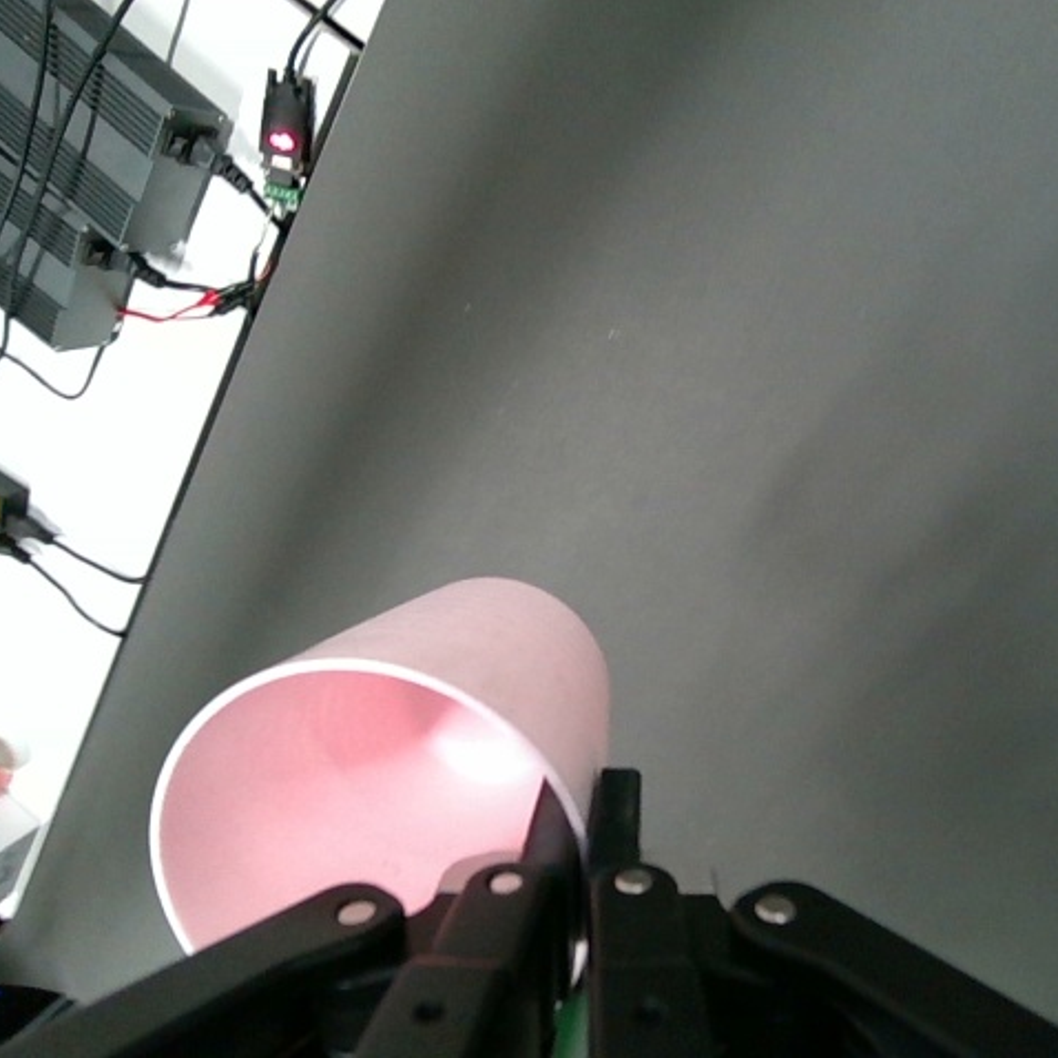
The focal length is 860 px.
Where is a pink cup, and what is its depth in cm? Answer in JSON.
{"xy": [386, 758], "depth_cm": 19.9}
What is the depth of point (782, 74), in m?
0.490
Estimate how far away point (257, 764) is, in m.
0.163
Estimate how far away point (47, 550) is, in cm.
80.2
